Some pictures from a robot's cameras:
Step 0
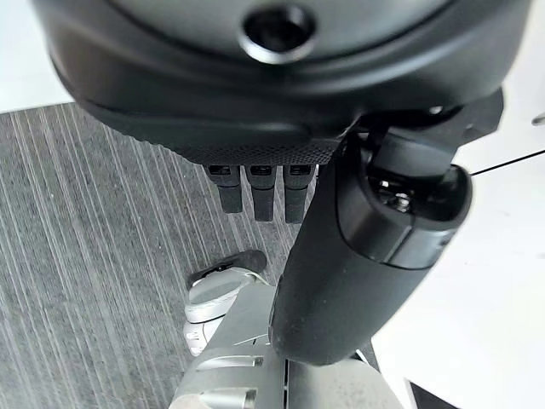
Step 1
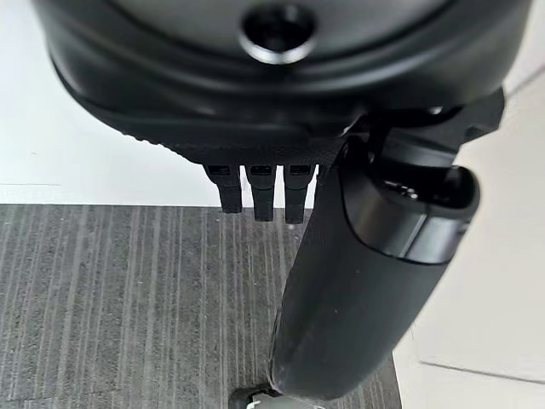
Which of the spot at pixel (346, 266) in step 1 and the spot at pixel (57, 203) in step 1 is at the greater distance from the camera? spot at pixel (57, 203) in step 1
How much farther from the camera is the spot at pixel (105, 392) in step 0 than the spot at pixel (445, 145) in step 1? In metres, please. 0.462
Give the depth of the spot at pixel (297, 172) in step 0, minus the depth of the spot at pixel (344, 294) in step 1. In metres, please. 0.069
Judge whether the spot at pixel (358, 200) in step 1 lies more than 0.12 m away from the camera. no
